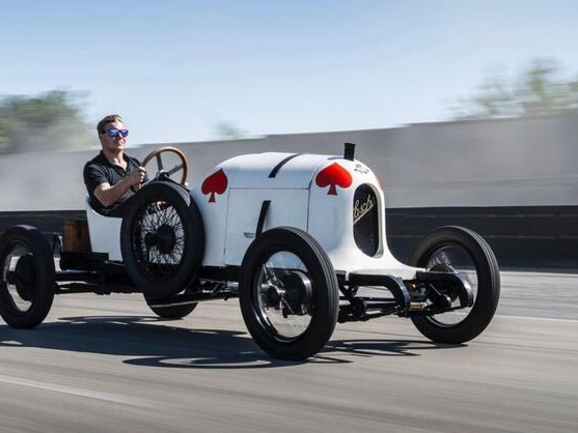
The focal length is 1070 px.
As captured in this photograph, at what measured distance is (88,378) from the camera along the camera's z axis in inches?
234

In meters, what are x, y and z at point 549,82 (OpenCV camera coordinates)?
(5.32, -2.75, 21.84)

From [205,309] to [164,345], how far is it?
2.64m

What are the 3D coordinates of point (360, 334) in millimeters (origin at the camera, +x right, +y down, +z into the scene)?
(539, 887, 8029)

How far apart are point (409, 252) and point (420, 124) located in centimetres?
259

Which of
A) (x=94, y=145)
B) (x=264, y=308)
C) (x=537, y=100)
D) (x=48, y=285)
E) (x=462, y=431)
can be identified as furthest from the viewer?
(x=94, y=145)

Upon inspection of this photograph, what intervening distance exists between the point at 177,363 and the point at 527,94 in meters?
17.0

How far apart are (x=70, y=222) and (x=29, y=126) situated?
2159 cm

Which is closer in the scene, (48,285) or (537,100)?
(48,285)

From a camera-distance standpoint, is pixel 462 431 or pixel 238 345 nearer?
pixel 462 431

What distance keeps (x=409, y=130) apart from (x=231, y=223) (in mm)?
10417

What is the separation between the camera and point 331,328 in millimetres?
6245

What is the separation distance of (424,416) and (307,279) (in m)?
1.64

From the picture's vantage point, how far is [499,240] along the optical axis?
15.3m

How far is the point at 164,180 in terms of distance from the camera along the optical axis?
783 cm

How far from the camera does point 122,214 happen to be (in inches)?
316

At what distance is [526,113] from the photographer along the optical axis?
21.9m

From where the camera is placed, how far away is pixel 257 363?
6.50 metres

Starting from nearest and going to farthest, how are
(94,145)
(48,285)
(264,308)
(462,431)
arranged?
1. (462,431)
2. (264,308)
3. (48,285)
4. (94,145)

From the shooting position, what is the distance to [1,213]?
21286 mm

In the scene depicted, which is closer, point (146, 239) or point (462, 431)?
point (462, 431)

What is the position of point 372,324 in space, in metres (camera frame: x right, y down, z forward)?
(0.67, 0.88, 8.67)

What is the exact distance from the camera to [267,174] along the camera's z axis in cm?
726
